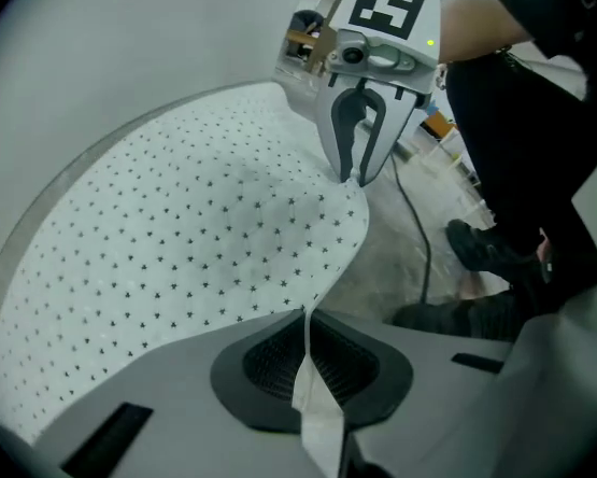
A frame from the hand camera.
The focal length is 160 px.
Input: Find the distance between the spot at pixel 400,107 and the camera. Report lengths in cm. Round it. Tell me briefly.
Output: Roughly 11 cm from the viewpoint.
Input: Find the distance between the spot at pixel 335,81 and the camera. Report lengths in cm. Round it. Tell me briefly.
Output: Roughly 12 cm from the viewpoint.
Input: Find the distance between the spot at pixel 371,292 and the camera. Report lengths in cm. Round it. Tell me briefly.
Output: Roughly 18 cm from the viewpoint.
